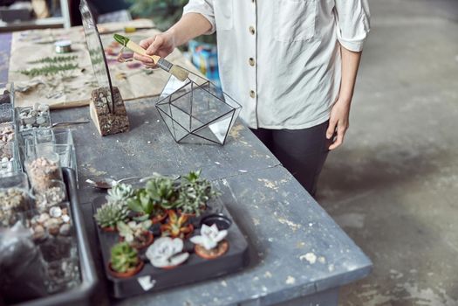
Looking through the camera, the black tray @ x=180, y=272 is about 1.54 m away.
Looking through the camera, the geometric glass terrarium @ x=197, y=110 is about 2.19 m away.
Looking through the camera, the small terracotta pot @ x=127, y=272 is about 1.52 m away.
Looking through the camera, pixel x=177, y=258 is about 1.54 m away.
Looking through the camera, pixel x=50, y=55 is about 2.73 m away.
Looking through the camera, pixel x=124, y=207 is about 1.64 m away.
